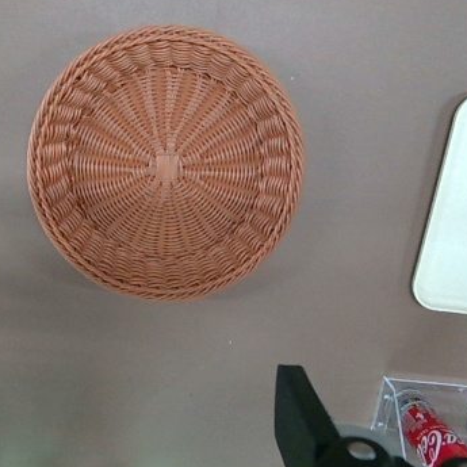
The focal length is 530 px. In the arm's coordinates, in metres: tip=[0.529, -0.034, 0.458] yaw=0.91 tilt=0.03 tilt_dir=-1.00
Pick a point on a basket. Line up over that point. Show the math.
Basket: pixel (167, 161)
Spot straight below the gripper: (156, 173)
Gap right in the image ≈ 0.013 m
Gap up in the image ≈ 0.014 m
Image right, in the arm's axes = (cos(yaw), sin(yaw)) = (cos(0.91), sin(0.91)) = (0.614, 0.790)
Image up, in the arm's axes = (-sin(yaw), cos(yaw)) = (-0.790, 0.614)
Move = gap right · image right + gap up · image up = 0.013 · (0.614, 0.790) + 0.014 · (-0.790, 0.614) = (-0.003, 0.019) m
Target = tip + move = (0.529, -0.034) + (-0.003, 0.019) = (0.526, -0.015) m
Distance to move = √((-0.003)² + 0.019²) = 0.019 m
Lined up before moving (within 0.02 m)? 0.019 < 0.02, so yes
